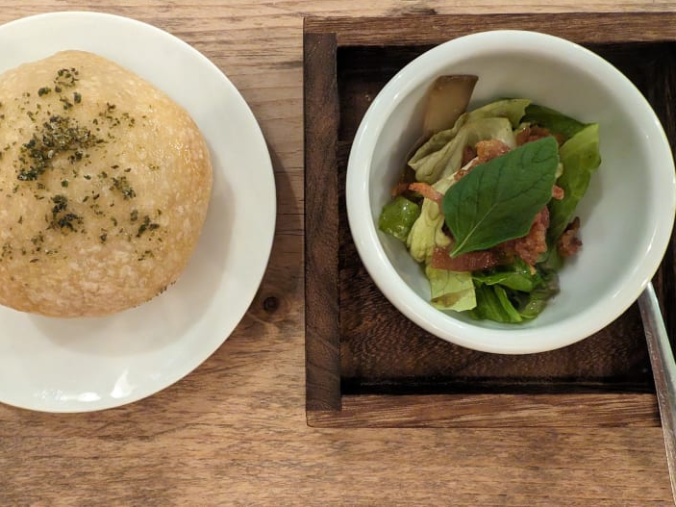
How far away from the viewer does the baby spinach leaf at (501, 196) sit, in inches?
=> Roughly 10.6in.
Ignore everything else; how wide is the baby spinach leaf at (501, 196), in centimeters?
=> 2.8cm, roughly.
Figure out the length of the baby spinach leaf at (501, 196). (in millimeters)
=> Around 50mm long.
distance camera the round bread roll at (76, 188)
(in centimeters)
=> 30.7cm, roughly.
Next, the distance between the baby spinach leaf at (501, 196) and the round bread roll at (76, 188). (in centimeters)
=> I'd say 15.4cm.
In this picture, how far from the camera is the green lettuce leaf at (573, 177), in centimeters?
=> It's about 29.6cm away.
